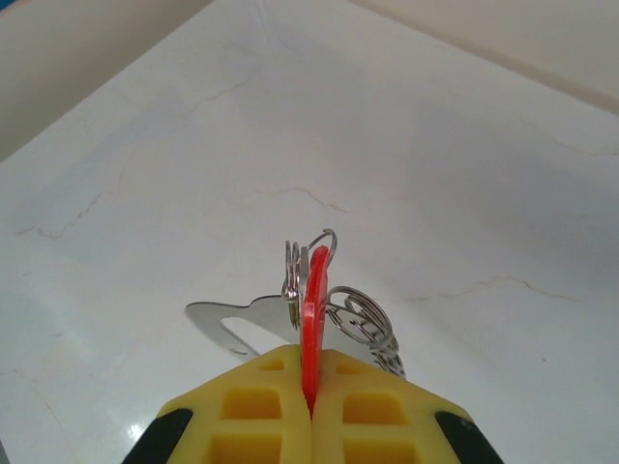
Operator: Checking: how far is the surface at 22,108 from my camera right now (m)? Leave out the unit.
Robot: 0.606
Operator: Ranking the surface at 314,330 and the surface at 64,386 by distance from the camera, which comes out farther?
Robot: surface at 64,386
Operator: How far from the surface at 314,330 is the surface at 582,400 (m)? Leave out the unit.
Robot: 0.352
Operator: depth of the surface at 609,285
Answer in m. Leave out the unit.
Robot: 0.343
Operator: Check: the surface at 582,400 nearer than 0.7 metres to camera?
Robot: Yep.
